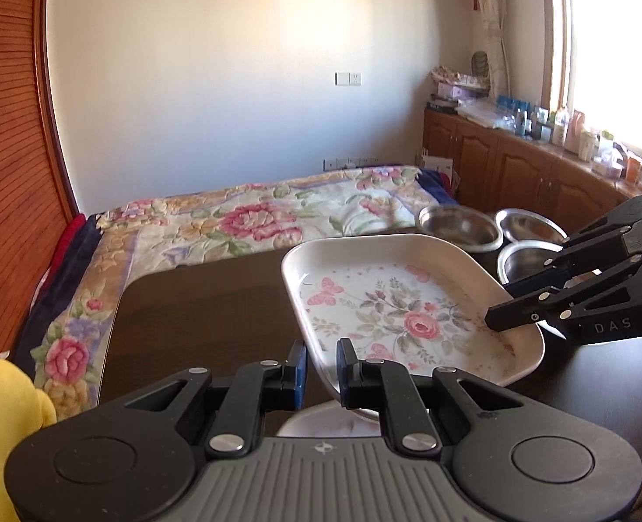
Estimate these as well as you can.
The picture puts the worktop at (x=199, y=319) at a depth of 1.1 feet.
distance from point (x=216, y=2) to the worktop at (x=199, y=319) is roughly 6.2 feet
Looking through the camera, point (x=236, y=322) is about 1.1 feet away.
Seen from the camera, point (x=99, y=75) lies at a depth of 4.4 feet.
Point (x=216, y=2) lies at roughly 4.4 feet from the camera.
